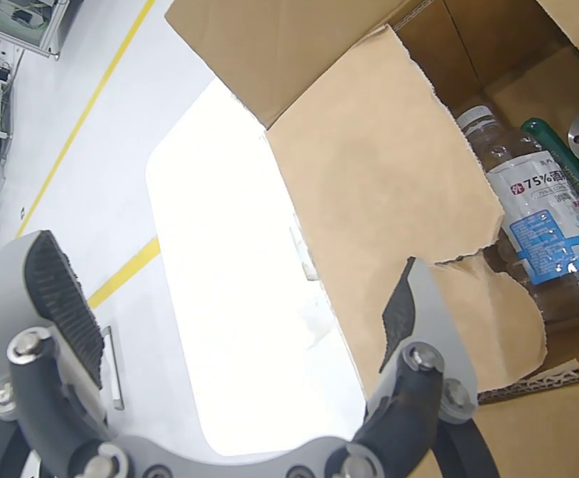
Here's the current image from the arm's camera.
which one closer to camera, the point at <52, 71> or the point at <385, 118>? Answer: The point at <385, 118>.
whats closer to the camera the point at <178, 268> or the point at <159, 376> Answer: The point at <178, 268> is the nearer one.
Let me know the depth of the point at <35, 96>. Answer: 10.5 feet.
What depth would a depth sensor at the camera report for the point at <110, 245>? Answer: Its depth is about 6.6 feet.
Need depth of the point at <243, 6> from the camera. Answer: Around 0.8 feet.
